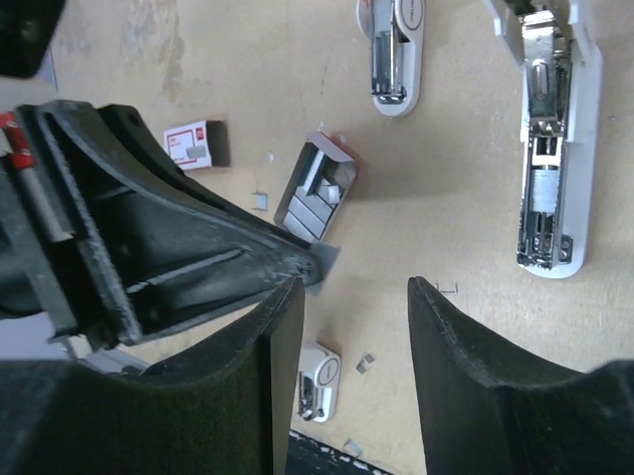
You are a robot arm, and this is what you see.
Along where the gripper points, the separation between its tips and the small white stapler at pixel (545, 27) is 0.073 m.
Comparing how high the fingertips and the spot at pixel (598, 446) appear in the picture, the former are higher.
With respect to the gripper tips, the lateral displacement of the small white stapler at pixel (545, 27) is 0.067 m right.
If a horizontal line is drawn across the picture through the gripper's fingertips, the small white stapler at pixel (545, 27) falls above it.
